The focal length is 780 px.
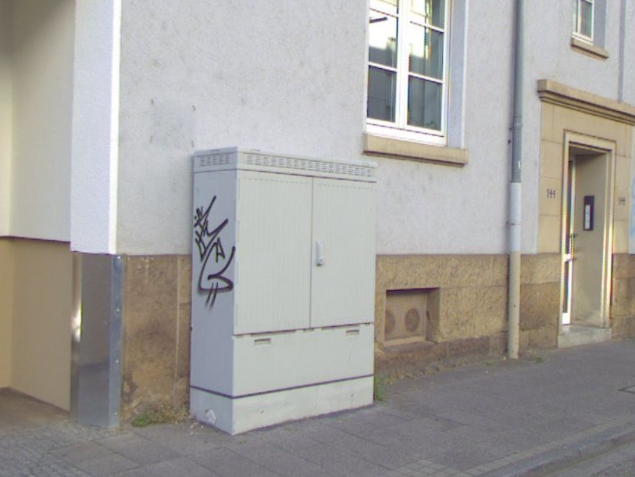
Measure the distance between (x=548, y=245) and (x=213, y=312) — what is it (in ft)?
16.3

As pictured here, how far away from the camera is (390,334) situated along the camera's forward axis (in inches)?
287

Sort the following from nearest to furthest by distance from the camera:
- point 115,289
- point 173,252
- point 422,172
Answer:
point 115,289
point 173,252
point 422,172

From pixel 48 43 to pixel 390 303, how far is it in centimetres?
369

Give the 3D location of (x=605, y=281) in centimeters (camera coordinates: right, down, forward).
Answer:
(374, 54, 1013)

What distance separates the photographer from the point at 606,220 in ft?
33.3

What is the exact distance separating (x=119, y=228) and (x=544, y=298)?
17.9 ft

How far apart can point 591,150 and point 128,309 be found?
721 centimetres

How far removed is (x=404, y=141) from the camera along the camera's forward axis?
702 centimetres

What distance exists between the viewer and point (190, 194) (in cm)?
551

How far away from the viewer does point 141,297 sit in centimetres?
521

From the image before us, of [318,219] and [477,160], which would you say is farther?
[477,160]

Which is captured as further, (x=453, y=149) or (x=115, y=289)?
(x=453, y=149)

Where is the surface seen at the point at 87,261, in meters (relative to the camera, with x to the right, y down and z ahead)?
(-1.53, 0.15, 5.14)

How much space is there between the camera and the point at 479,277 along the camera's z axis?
7991mm

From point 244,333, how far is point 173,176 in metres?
1.18

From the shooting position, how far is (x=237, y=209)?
5.12m

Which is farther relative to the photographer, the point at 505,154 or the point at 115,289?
the point at 505,154

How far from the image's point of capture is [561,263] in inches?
436

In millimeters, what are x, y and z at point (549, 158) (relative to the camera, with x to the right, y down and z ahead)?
(2654, -882, 8930)

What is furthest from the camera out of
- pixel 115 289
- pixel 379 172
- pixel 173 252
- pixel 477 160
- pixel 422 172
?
pixel 477 160

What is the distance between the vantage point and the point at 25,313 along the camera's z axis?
20.2ft

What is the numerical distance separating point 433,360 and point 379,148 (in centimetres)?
205
